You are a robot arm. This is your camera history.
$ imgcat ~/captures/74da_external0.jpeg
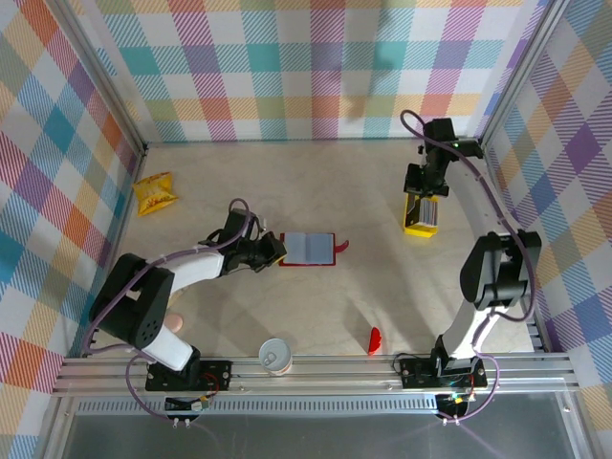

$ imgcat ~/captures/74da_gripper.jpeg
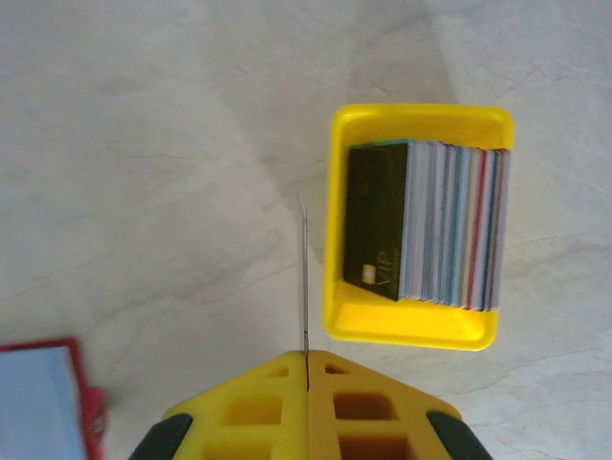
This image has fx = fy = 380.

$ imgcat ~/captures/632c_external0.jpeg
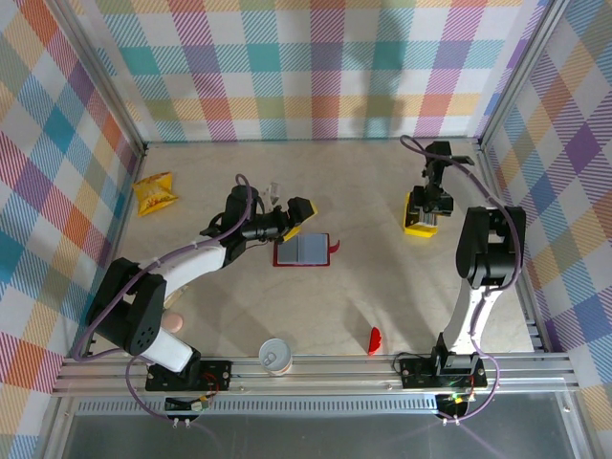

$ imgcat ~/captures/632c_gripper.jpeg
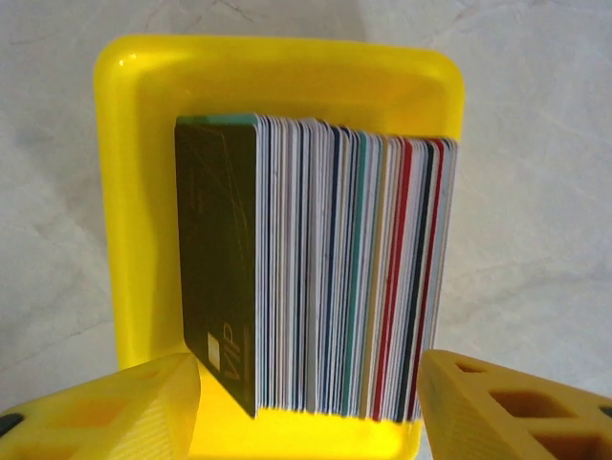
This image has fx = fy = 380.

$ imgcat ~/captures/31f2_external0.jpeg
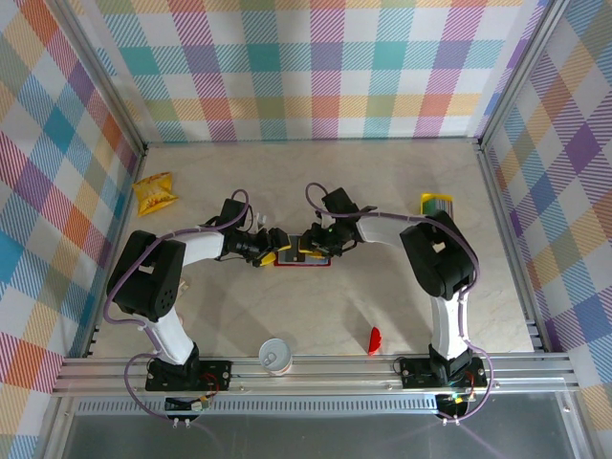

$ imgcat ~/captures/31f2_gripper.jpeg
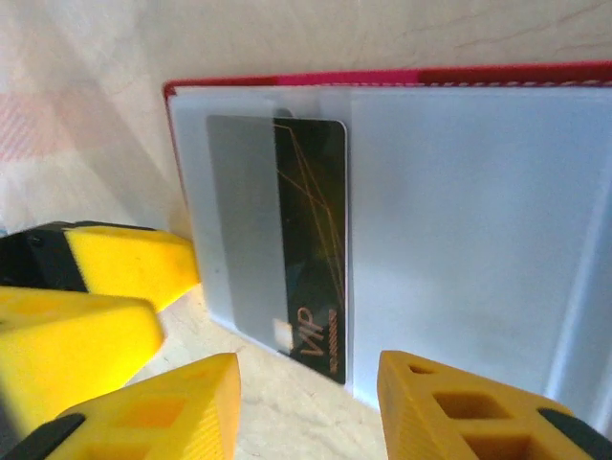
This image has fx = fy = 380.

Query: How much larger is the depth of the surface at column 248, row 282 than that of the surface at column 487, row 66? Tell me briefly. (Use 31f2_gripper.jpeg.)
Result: About 61 mm.
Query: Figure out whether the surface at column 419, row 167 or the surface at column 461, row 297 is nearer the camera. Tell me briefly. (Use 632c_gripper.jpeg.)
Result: The nearer one is the surface at column 419, row 167.
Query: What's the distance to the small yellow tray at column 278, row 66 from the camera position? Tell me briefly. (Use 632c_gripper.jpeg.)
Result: Roughly 96 mm from the viewpoint.
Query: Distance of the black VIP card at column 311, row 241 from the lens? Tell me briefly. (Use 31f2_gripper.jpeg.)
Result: It's about 110 mm away.
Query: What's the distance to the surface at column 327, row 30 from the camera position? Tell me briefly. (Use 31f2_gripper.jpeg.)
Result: Approximately 96 mm.
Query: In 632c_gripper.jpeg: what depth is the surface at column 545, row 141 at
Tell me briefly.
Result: The depth is 139 mm.
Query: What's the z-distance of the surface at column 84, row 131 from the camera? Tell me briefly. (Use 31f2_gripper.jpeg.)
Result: It's 218 mm away.
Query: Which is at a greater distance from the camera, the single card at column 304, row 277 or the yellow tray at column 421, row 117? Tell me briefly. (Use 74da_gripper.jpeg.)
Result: I'd go with the single card.
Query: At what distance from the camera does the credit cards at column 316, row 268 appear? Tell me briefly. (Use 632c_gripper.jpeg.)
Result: The credit cards at column 316, row 268 sits about 98 mm away.
